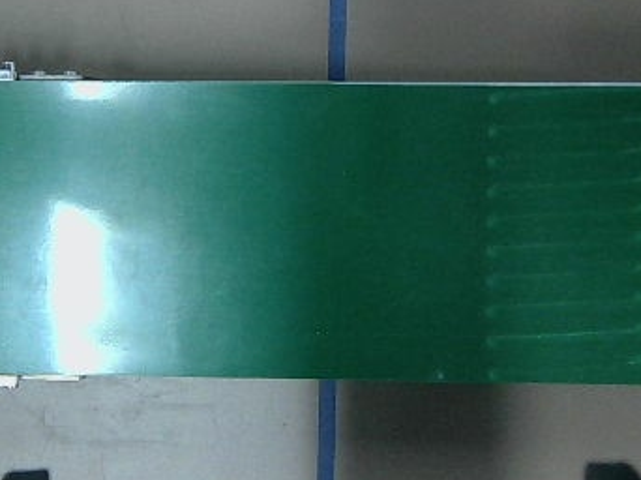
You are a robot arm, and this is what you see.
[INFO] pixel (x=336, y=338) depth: 443 mm
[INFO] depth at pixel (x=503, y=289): 443 mm
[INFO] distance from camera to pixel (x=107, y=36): 486 mm
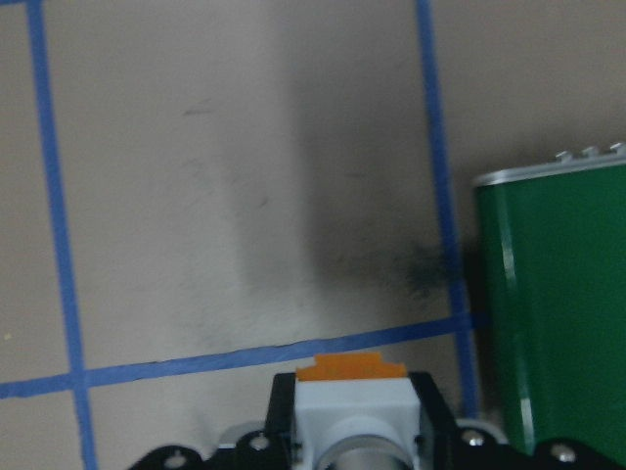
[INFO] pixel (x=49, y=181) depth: 276 mm
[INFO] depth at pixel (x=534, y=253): 221 mm
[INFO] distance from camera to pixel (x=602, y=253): 219 mm
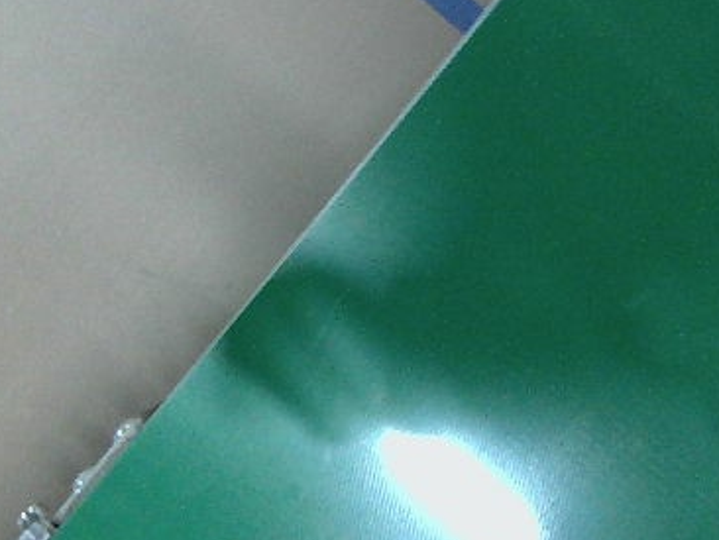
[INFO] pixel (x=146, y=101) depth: 288 mm
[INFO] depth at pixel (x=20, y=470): 301 mm
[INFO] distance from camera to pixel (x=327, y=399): 214 mm
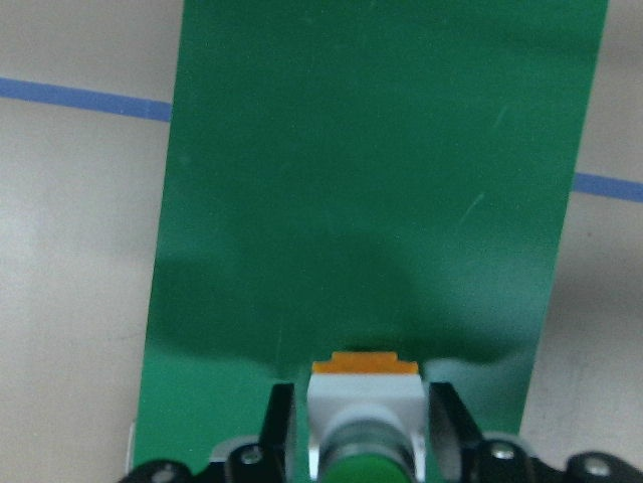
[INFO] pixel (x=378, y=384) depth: 149 mm
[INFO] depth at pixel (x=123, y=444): 261 mm
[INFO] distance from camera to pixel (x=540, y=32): 166 mm
